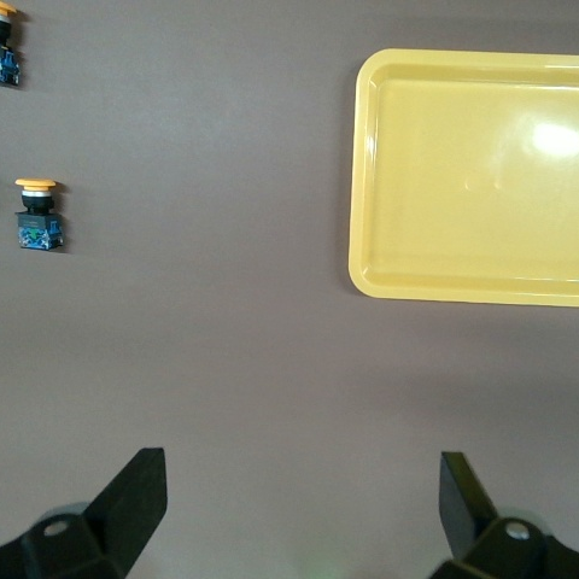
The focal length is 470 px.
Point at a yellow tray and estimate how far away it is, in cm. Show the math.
Position in the image: (510, 175)
Endpoints: (507, 303), (517, 53)
Size in the image = sqrt((517 - 507)**2 + (303 - 53)**2) = 250 px
Real size ~ 26.7 cm
Depth = focal length * real size / size in the image = 470 * 26.7 / 250 = 50.2 cm
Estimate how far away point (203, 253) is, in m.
0.560
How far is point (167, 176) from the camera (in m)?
0.542
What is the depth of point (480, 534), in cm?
11.1
